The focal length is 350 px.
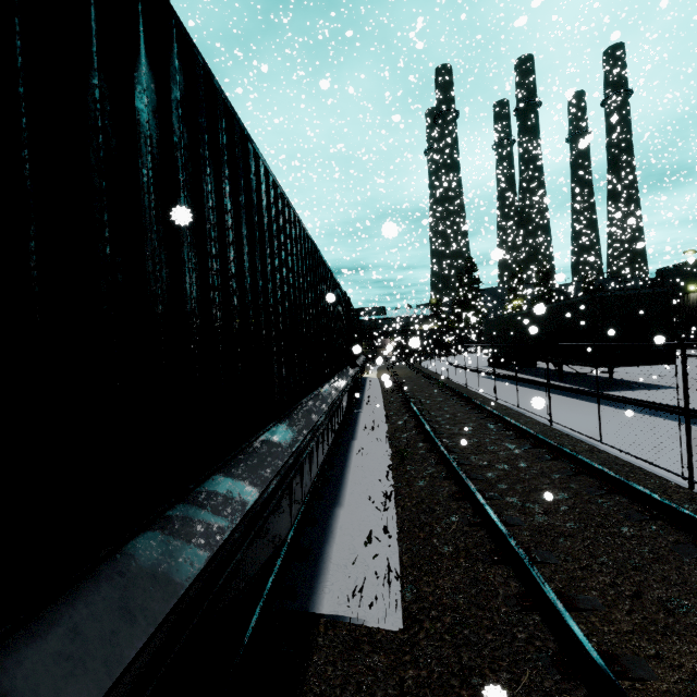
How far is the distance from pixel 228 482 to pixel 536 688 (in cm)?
242

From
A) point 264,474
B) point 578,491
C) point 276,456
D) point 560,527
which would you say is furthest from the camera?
point 578,491

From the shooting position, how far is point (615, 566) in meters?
3.40

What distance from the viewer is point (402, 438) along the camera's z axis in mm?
8570

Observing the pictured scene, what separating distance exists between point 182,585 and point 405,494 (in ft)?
15.4

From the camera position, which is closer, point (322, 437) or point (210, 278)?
point (210, 278)

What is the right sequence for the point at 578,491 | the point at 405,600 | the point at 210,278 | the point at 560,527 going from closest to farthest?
the point at 210,278
the point at 405,600
the point at 560,527
the point at 578,491

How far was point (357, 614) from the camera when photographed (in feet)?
9.37

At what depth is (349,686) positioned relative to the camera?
8.00ft

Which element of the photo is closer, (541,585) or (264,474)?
(264,474)

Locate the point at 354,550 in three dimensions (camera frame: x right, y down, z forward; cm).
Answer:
(7, 229, 395)

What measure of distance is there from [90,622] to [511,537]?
149 inches

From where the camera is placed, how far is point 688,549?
3543 millimetres

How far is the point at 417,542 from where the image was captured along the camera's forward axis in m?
4.13

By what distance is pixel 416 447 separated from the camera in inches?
302

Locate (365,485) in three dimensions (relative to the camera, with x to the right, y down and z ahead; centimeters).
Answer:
(28, 228, 580)

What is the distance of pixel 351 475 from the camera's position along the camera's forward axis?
6.17 meters

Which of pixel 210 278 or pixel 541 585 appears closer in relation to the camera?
pixel 210 278

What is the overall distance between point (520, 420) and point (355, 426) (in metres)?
4.48

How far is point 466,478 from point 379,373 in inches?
938

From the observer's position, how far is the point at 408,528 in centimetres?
448

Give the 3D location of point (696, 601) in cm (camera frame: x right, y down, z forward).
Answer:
(291, 211, 291)

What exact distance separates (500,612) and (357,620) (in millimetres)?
1192
